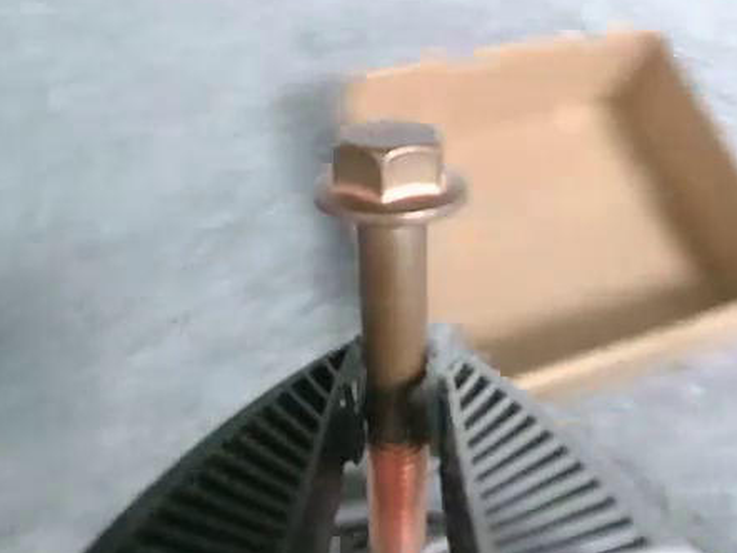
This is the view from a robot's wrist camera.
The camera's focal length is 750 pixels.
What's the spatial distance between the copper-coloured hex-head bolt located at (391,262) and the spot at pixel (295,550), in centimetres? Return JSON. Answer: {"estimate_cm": 4.0}
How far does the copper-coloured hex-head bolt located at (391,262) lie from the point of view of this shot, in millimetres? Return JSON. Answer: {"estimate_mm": 107}
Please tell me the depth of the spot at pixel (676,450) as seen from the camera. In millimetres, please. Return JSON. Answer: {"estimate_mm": 305}
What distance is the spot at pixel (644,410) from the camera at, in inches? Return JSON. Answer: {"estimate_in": 12.3}
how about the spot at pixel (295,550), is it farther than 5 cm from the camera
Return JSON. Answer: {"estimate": true}
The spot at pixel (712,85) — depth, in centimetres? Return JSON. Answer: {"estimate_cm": 40.0}
